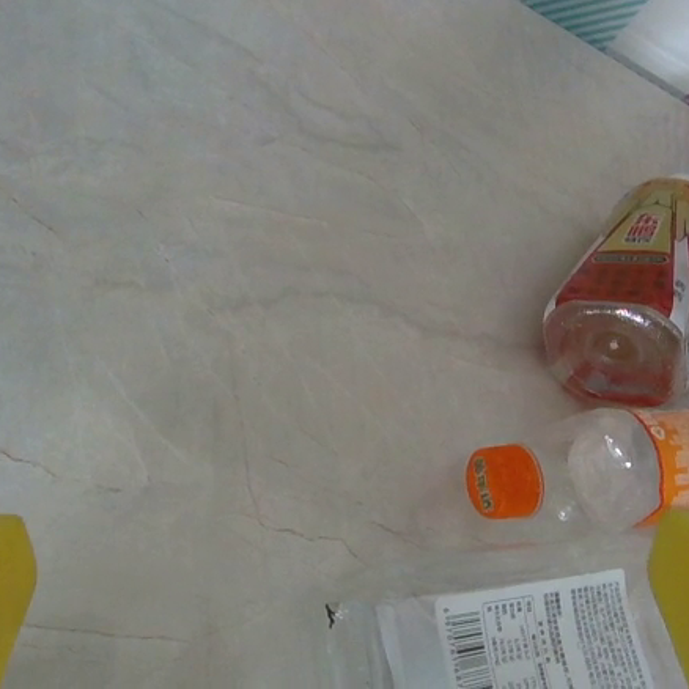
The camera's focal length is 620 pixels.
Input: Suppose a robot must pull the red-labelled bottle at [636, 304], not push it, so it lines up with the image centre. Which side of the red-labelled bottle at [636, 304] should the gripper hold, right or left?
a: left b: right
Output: a
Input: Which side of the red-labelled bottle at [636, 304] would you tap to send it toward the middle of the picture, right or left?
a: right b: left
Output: a
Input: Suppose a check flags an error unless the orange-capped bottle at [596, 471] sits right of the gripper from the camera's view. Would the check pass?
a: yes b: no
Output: a
